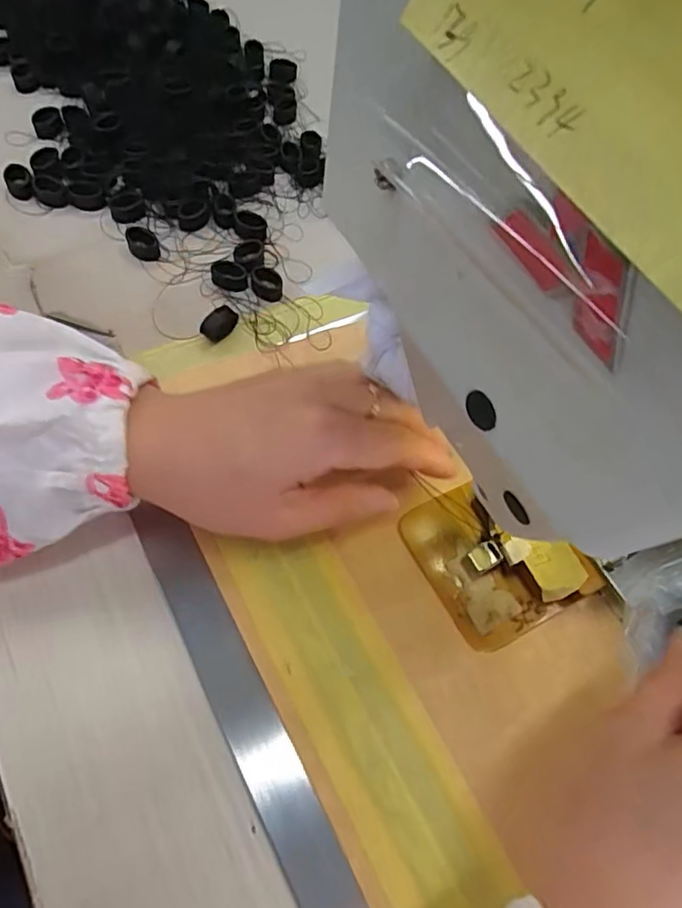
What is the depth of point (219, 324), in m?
0.304
